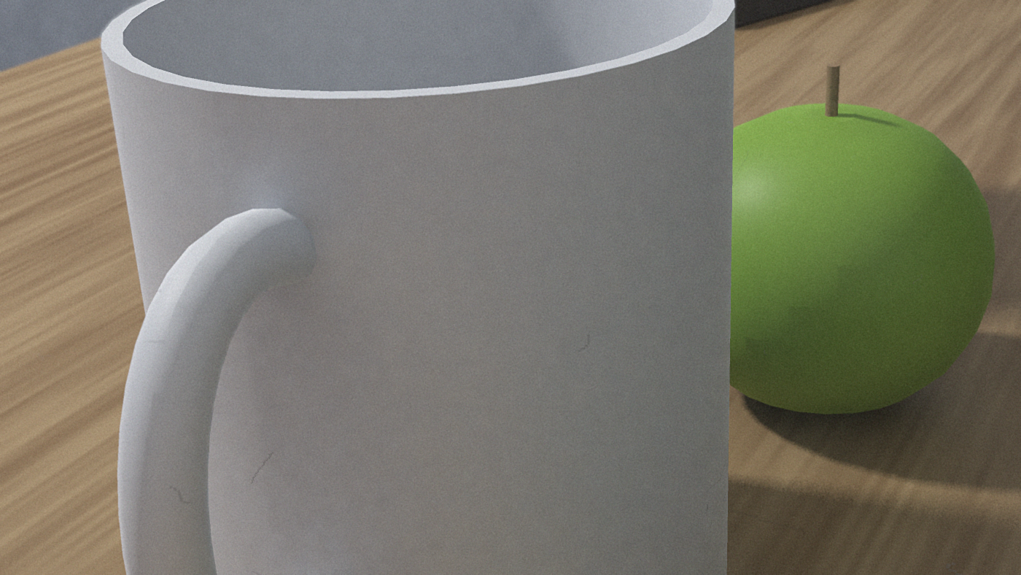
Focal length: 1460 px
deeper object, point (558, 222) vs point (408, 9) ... Point (408, 9)
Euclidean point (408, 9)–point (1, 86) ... 364 mm
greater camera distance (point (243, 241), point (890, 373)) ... Point (890, 373)
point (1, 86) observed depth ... 572 mm
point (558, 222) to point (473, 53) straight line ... 85 mm
